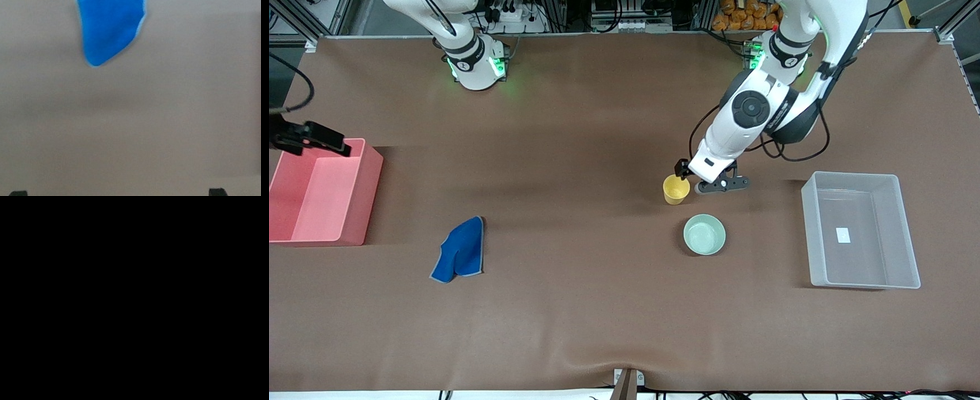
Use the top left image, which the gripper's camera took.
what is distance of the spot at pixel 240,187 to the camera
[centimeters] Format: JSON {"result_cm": 65.4}
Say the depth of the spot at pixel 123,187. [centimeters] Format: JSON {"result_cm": 67.3}
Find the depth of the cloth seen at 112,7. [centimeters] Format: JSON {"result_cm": 55.3}
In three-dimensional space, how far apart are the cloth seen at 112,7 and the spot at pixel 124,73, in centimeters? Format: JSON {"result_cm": 12.6}
